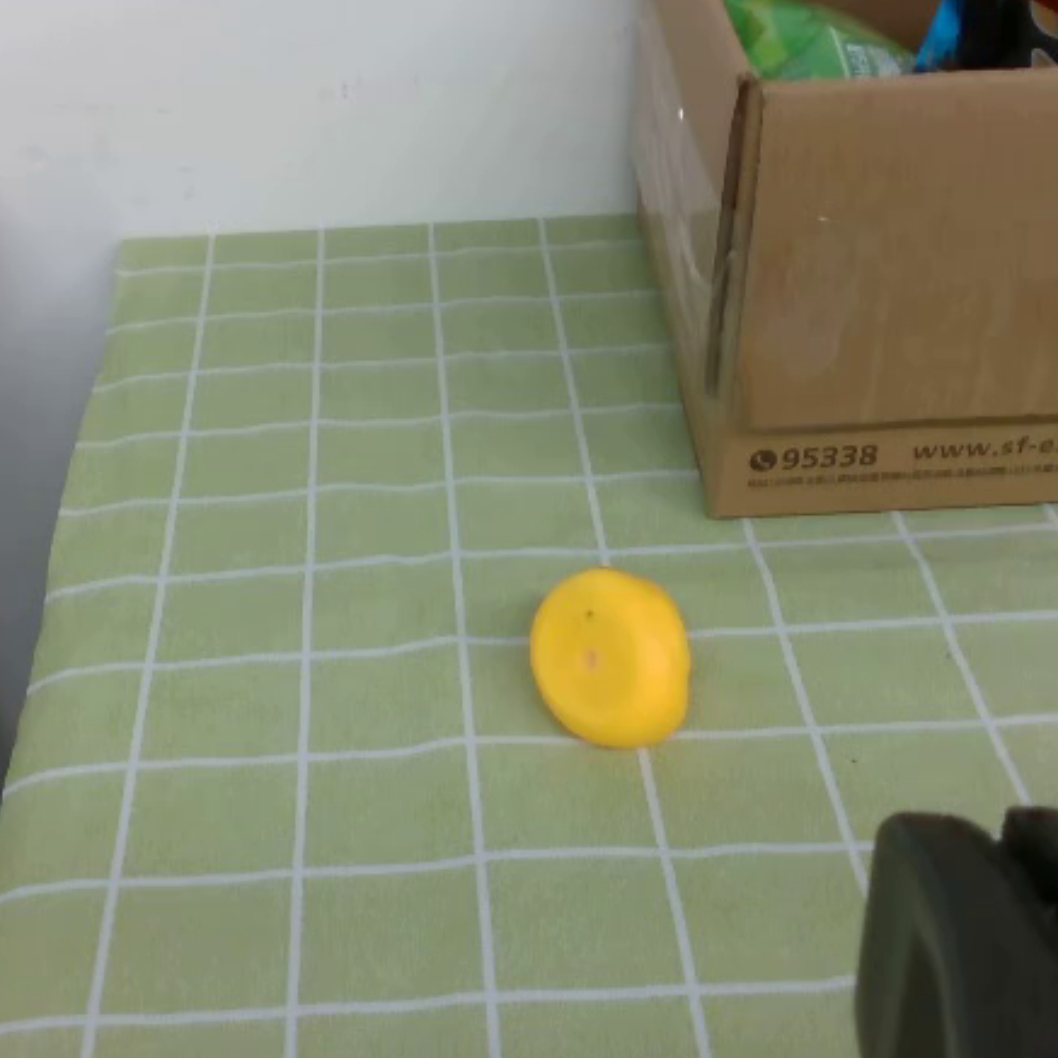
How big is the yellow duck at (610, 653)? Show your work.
True size ≈ 4.5 cm
Edge pixels: (610, 570), (610, 746)
Apparent size = 746 − 570 = 176 px
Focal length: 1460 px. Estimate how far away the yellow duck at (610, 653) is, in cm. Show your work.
Depth = focal length × true size / apparent size = 1460 × 4.5 / 176 = 37.3 cm
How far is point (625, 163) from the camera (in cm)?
57.3
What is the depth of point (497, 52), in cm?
54.5
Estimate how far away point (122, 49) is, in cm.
54.4
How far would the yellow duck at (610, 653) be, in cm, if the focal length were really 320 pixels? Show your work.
Depth = focal length × true size / apparent size = 320 × 4.5 / 176 = 8.2 cm
